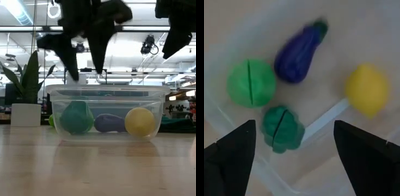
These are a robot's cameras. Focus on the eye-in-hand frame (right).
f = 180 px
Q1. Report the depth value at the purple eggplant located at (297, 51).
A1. 17 centimetres

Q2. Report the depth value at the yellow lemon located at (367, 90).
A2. 18 centimetres

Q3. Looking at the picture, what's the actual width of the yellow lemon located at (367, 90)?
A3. 5 centimetres

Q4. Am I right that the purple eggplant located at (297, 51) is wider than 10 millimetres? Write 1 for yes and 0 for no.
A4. 1

